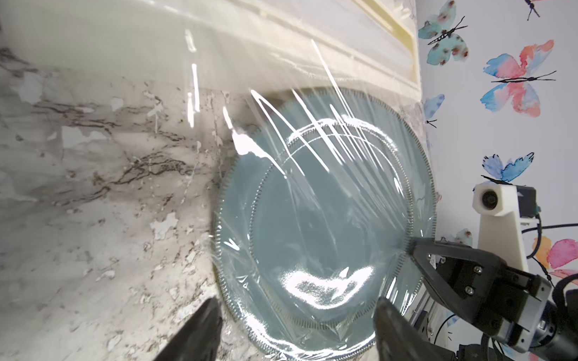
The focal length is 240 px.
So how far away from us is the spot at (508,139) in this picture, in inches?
~21.9 in.

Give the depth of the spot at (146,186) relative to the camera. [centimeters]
~14.0 cm.

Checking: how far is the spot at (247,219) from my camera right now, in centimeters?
~15.7 cm.

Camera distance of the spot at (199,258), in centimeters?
~16.2 cm.

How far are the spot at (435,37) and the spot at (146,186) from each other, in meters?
~0.783 m.

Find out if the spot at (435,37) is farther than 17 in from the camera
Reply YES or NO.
YES.

